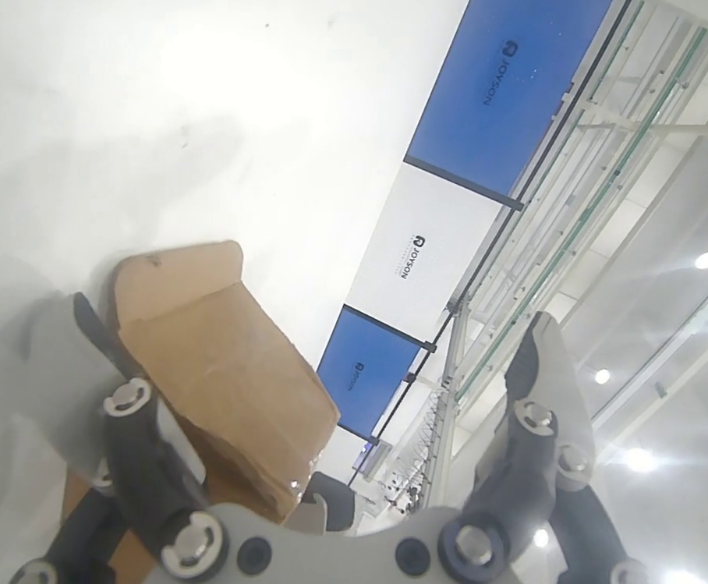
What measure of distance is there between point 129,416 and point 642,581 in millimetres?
105

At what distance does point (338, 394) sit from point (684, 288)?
147.14 inches

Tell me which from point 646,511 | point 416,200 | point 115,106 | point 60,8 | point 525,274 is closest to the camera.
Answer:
point 60,8

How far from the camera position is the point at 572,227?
15.159 feet

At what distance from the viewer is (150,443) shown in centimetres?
7.4

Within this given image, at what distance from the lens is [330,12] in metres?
0.159

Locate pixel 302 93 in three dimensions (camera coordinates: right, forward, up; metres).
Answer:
(-0.024, 0.170, 0.091)

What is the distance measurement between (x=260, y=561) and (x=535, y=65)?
124.84 inches

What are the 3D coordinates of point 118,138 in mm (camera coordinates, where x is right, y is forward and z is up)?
(-60, 91, 39)

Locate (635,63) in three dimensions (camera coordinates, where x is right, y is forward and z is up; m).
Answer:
(2.711, 3.542, 2.200)

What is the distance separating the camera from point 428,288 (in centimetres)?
328.3

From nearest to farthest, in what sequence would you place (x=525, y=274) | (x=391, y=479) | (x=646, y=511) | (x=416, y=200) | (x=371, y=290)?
(x=416, y=200)
(x=371, y=290)
(x=646, y=511)
(x=525, y=274)
(x=391, y=479)

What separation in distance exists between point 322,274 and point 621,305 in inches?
203.66

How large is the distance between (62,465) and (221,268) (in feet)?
0.307

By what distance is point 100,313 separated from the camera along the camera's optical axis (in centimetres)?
11.2

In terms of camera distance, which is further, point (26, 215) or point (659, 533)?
point (659, 533)

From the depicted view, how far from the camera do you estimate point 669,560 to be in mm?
3508

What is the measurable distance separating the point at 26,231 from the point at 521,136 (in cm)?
310.8

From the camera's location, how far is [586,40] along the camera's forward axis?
2.417m

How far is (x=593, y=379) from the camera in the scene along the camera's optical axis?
14.773 feet

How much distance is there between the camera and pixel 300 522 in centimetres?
16.0

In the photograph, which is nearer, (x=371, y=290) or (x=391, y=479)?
(x=371, y=290)

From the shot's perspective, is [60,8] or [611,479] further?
[611,479]
